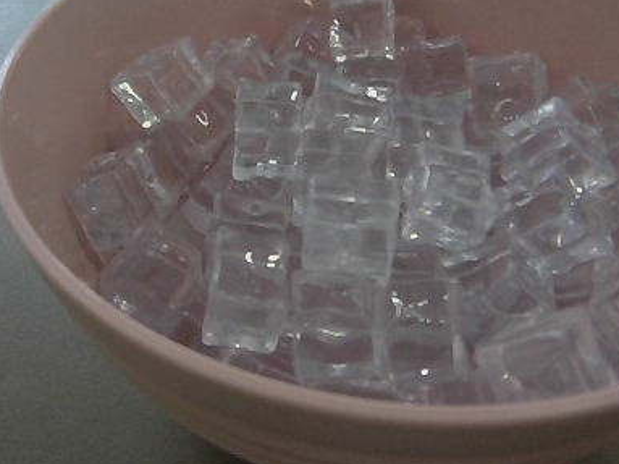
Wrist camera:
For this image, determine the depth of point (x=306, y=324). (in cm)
19.3
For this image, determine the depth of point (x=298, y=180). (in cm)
21.9
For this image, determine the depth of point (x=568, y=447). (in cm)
14.4
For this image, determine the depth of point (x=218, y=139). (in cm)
24.2
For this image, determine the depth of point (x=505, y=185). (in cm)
22.2
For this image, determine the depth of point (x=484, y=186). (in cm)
21.7
